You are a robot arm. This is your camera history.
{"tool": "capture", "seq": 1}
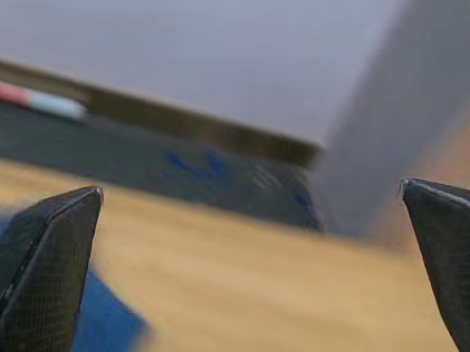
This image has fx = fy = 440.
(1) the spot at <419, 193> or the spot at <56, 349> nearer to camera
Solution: spot at <56, 349>
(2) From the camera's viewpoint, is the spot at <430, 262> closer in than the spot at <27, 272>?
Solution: nope
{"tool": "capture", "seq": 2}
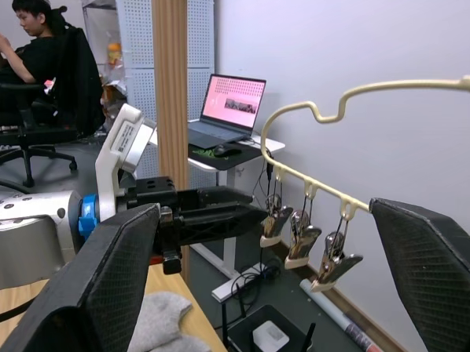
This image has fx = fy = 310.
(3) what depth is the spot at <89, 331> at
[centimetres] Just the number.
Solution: 6.2
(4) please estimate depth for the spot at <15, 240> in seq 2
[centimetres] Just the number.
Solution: 18.3
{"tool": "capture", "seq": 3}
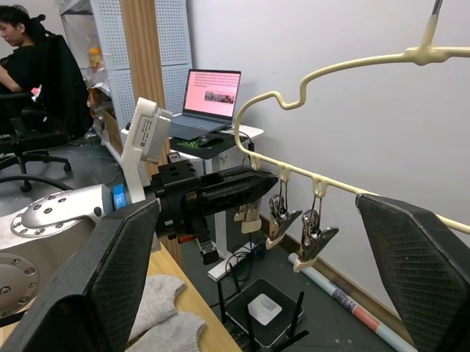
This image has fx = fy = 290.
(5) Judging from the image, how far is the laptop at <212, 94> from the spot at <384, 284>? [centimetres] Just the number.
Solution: 131.4
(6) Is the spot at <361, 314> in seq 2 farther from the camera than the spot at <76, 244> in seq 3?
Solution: yep
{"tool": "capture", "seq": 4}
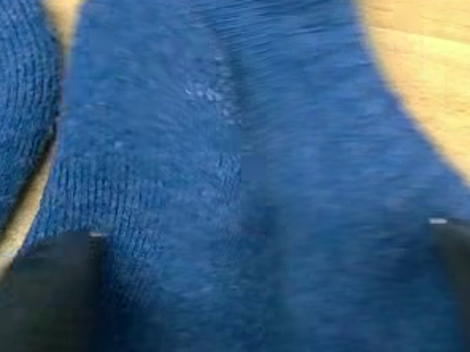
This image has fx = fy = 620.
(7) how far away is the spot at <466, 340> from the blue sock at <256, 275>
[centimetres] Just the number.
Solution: 3.3
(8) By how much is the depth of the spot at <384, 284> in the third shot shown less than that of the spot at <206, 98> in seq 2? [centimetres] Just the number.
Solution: 135.3
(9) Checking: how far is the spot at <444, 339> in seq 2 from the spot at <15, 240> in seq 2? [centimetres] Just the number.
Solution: 21.2
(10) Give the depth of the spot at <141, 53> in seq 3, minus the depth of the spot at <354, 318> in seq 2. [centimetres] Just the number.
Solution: -68.4
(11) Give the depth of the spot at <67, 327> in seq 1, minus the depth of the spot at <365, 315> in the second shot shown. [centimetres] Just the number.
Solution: -98.4
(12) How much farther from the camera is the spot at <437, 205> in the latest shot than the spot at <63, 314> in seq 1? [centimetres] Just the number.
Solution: 2.7
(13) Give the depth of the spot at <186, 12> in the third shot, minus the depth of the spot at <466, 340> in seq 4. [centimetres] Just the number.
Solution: 141.9
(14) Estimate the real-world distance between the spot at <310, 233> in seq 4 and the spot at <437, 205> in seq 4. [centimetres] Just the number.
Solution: 2.2
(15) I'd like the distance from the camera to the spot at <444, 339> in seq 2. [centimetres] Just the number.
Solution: 6.8
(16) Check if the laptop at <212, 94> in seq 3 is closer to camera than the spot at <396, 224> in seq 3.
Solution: nope
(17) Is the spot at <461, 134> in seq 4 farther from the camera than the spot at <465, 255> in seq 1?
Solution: yep
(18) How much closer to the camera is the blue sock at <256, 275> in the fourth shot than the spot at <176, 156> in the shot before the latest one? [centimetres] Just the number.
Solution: 15.2
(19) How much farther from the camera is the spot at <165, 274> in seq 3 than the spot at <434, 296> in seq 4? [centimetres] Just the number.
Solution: 35.2
